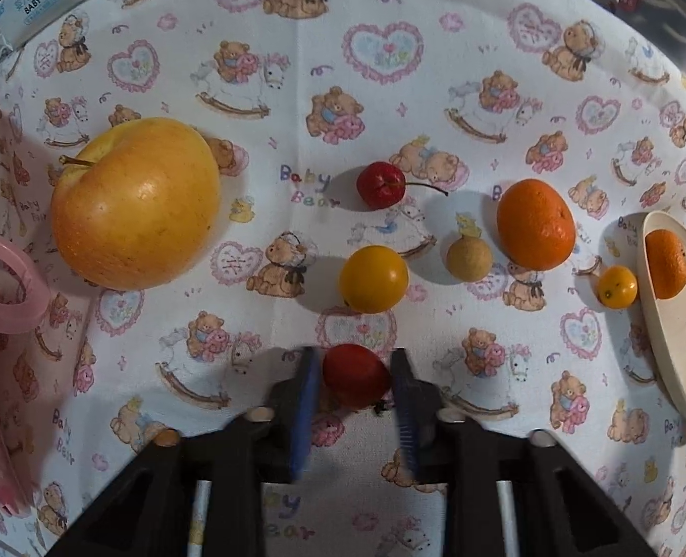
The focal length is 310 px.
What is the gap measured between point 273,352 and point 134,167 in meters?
0.10

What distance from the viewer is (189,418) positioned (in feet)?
0.38

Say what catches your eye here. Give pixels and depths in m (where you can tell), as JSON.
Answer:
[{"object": "small kumquat", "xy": [617, 285], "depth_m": 0.131}, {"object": "cream plate", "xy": [680, 369]}, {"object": "yellow tomato", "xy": [373, 279], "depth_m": 0.127}, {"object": "stemmed cherry", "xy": [380, 185], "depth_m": 0.156}, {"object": "big yellow apple", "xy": [136, 203], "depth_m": 0.095}, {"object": "tan longan", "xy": [469, 259], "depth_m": 0.139}]

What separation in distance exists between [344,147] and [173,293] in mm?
120

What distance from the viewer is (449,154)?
16.1 cm

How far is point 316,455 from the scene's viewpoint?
0.11 meters

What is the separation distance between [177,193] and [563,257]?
187 millimetres

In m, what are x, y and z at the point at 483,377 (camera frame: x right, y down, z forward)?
(0.065, 0.047, 0.129)

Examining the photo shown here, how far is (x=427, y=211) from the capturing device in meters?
0.17

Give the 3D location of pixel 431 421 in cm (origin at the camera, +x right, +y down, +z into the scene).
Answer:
(2.3, 3.7, 7.2)

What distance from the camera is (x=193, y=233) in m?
0.12

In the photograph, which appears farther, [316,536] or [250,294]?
[250,294]

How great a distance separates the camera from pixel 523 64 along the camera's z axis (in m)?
0.10

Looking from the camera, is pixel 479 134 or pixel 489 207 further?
pixel 489 207

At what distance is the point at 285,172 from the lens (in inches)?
6.73

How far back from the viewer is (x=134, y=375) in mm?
123

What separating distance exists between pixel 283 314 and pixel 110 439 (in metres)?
0.12

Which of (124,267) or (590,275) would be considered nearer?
(124,267)
